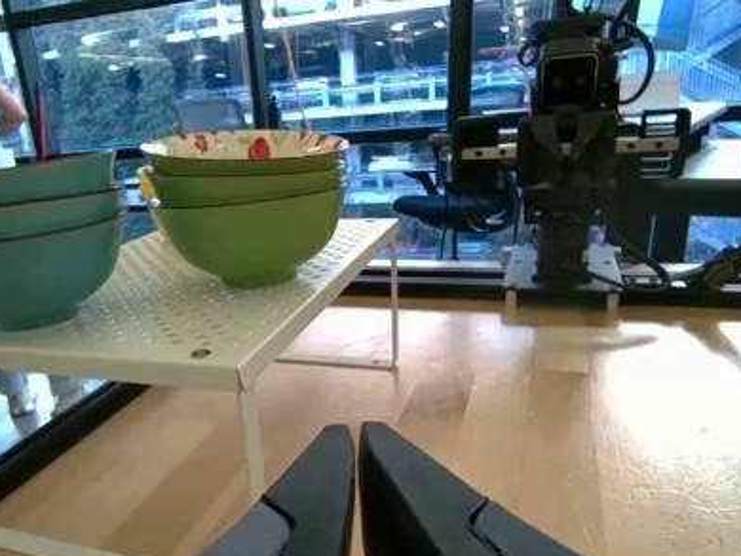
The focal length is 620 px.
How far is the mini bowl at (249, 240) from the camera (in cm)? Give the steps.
Real span ~ 9.3 cm
Edges: (174, 245), (331, 234)
Span in the image = sqrt((331 - 174)**2 + (245 - 234)**2) = 157 px
Depth = focal length * real span / span in the image = 620 * 9.3 / 157 = 36.7 cm
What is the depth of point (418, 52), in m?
2.879
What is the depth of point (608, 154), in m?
0.553
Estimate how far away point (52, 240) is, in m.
0.296
